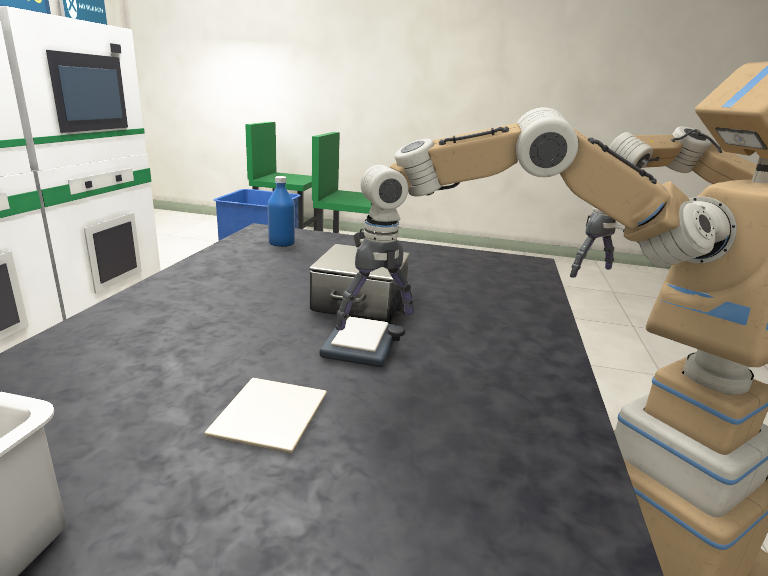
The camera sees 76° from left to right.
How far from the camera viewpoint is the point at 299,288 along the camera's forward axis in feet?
4.252

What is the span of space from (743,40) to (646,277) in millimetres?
1820

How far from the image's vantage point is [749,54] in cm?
359.5

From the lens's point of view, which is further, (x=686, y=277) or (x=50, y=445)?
(x=686, y=277)

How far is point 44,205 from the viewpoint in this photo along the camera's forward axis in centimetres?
219.9

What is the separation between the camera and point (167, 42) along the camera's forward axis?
4.462m

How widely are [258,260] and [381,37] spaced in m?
3.285

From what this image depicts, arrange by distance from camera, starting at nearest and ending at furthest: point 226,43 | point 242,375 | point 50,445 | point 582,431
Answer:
point 50,445 → point 582,431 → point 242,375 → point 226,43

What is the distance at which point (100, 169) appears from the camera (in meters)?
2.494

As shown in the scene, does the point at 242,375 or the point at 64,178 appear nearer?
the point at 242,375

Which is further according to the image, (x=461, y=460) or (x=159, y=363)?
(x=159, y=363)

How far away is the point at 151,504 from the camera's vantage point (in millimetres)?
615

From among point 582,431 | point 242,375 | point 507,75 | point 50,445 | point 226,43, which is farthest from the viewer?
point 226,43

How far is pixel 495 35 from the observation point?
153.31 inches

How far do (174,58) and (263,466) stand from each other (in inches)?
189.03

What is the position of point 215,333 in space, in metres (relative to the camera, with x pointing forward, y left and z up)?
(1.039, 0.355, -0.096)

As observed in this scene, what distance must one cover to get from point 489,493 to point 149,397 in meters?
0.561

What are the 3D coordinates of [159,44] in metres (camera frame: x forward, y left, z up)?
(4.484, 2.039, 2.212)

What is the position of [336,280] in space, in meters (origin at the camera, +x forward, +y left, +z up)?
(1.123, 0.108, 0.017)

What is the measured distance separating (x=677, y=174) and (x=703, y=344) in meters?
3.678

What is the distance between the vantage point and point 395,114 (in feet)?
13.991

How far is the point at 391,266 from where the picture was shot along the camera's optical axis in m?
0.842

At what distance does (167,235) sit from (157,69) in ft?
5.332
